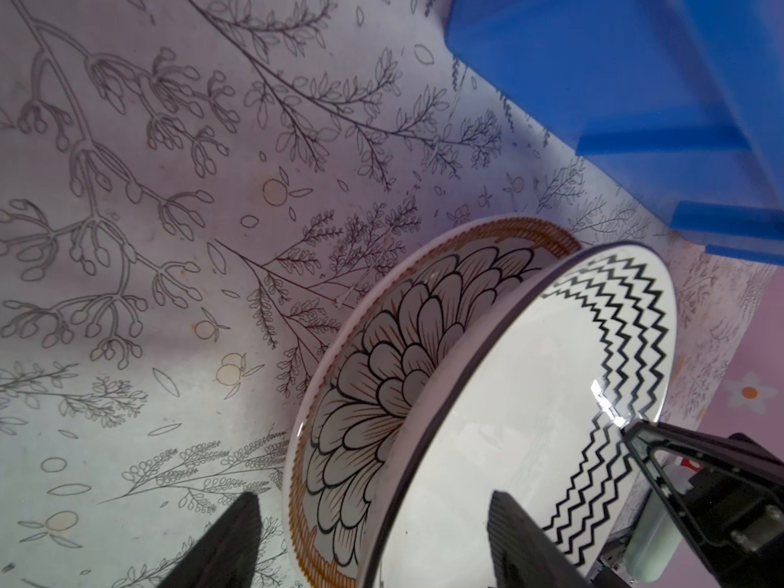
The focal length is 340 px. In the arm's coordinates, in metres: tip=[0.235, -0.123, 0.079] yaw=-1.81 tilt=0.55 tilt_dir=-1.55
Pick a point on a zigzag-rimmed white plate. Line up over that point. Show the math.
Zigzag-rimmed white plate: at (557, 370)
Going straight down, the gripper lands at: (374, 512)
Error right in the picture ~ 0.148 m
Error up in the picture ~ -0.014 m, ignoring height (the point only appears above the landing spot because of the viewpoint)
Picture right, in the arm's axes = (cos(yaw), sin(yaw)) = (cos(-1.81), sin(-1.81)) = (-0.237, -0.972)
Picture up, in the arm's axes = (-sin(yaw), cos(yaw)) = (0.972, -0.237)
Move = error right * picture right + error up * picture up = 0.148 * (-0.237, -0.972) + (-0.014) * (0.972, -0.237) = (-0.049, -0.141) m
Target = tip + move = (0.235, -0.123) + (-0.049, -0.141) = (0.186, -0.264) m
Distance to move = sqrt((-0.049)**2 + (-0.141)**2) = 0.149 m
Already lined up (within 0.02 m)? 0.149 >= 0.02, so no
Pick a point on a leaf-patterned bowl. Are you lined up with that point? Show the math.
Leaf-patterned bowl: at (442, 288)
Going straight down, the gripper lands at: (374, 512)
Error right in the picture ~ 0.075 m
Error up in the picture ~ 0.037 m
Picture right, in the arm's axes = (cos(yaw), sin(yaw)) = (cos(-1.81), sin(-1.81)) = (-0.237, -0.972)
Picture up, in the arm's axes = (-sin(yaw), cos(yaw)) = (0.972, -0.237)
Move = error right * picture right + error up * picture up = 0.075 * (-0.237, -0.972) + 0.037 * (0.972, -0.237) = (0.018, -0.082) m
Target = tip + move = (0.235, -0.123) + (0.018, -0.082) = (0.253, -0.205) m
Distance to move = sqrt(0.018**2 + (-0.082)**2) = 0.084 m
Lined up (within 0.02 m)? 0.084 >= 0.02, so no
